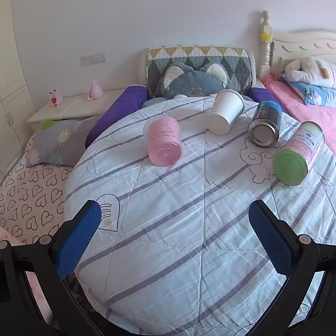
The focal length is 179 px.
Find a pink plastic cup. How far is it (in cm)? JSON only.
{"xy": [163, 141], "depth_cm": 27.5}
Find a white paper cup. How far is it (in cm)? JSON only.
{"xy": [225, 112], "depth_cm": 33.8}
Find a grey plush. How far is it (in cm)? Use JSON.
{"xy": [192, 83], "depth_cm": 91.5}
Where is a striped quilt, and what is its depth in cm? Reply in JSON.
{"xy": [177, 220], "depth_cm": 22.0}
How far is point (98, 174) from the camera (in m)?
0.291
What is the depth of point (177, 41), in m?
1.069
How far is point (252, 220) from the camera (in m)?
0.101
